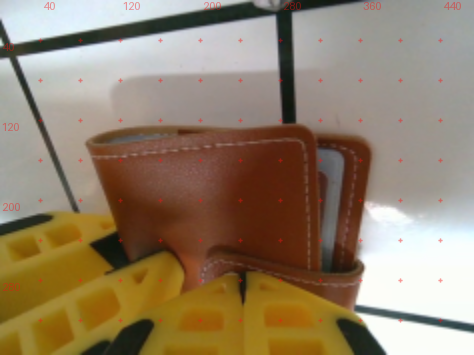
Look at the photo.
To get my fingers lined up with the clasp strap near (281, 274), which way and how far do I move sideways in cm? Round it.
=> 1 cm to the right.
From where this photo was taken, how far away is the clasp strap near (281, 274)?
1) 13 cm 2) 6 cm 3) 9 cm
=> 3
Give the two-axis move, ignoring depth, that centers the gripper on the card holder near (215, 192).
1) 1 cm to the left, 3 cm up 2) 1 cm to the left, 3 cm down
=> 1
